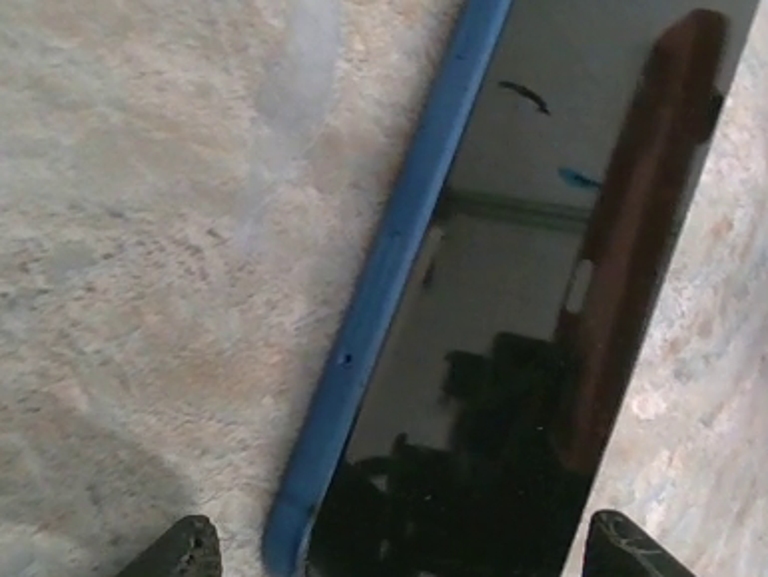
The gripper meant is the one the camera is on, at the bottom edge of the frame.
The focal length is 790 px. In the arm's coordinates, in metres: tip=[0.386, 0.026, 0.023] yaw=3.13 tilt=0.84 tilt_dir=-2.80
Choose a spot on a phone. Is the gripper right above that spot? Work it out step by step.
Phone: pixel (549, 246)
Going straight down, the gripper lands at: (337, 524)
Offset right in the image ≈ 0.044 m
Offset up in the image ≈ 0.033 m
Image right, in the arm's axes = (cos(yaw), sin(yaw)) = (cos(3.13), sin(3.13)) = (-1.000, 0.012)
Image up, in the arm's axes = (-sin(yaw), cos(yaw)) = (-0.012, -1.000)
Move = offset right × image right + offset up × image up = 0.044 × (-1.000, 0.012) + 0.033 × (-0.012, -1.000) = (-0.044, -0.032) m
Goal = tip + move = (0.386, 0.026) + (-0.044, -0.032) = (0.342, -0.006) m
Length of the move = √((-0.044)² + (-0.032)²) = 0.054 m
Lined up (within 0.02 m)? 0.054 ≥ 0.02, so no
